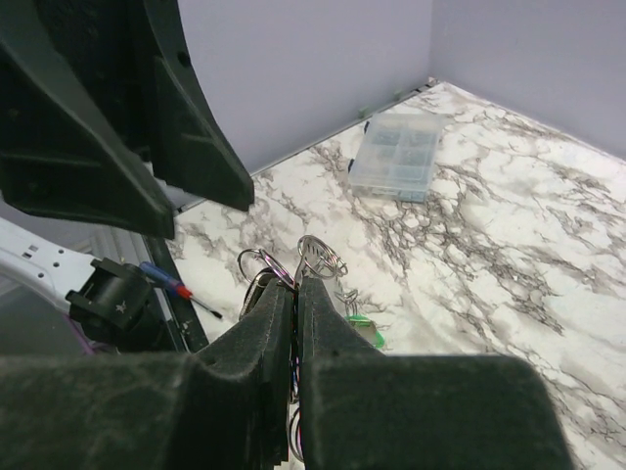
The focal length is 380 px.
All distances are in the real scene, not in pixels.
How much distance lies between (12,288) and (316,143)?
62.9 centimetres

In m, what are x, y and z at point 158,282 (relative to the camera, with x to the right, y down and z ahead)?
(-0.248, 0.071, 0.605)

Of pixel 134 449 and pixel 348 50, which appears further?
pixel 348 50

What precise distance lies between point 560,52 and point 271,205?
55.9cm

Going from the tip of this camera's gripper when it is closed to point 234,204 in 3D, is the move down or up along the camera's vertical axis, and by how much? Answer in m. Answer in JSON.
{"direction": "up", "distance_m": 0.035}

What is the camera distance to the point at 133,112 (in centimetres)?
19.7

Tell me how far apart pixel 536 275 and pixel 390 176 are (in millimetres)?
265

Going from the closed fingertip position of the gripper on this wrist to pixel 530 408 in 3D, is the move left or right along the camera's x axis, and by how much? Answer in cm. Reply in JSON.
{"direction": "right", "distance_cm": 2.3}

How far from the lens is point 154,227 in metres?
0.139

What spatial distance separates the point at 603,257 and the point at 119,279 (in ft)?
2.068

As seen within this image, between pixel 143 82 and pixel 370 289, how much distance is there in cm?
42.3

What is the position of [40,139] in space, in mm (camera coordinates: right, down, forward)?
(-110, -39, 152)

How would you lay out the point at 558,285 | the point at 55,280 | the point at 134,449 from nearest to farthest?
the point at 134,449 → the point at 55,280 → the point at 558,285

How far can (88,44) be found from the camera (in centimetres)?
16.6

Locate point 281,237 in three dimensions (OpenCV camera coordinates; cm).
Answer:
(-5.8, -0.1, 64.5)

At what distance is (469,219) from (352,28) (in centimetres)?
44.7

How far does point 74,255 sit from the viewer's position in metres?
0.443

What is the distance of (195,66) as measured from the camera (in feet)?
2.108

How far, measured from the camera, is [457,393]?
0.102ft

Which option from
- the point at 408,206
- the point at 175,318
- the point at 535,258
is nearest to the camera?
the point at 535,258

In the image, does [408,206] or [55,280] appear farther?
[408,206]

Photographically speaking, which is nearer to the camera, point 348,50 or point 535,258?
point 535,258

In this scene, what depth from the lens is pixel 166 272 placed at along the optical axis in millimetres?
638

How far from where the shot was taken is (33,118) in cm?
14.8

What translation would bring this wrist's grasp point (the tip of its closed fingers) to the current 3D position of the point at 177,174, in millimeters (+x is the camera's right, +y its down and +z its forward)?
(-65, -52, 46)

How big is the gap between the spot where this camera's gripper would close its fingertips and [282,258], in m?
0.467

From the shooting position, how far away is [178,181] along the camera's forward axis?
19.6 centimetres
